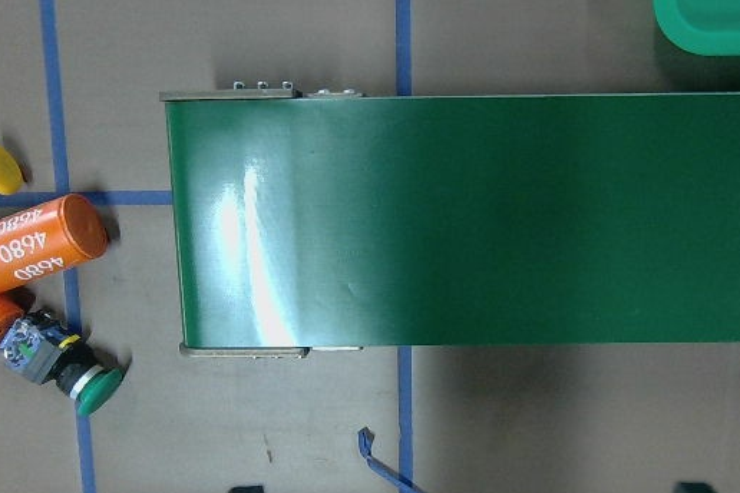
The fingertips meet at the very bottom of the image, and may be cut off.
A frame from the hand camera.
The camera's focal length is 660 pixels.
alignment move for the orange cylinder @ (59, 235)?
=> Adjust 9.7 inches left and 1.6 inches up.
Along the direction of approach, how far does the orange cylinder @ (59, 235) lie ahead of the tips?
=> About 10.8 inches.
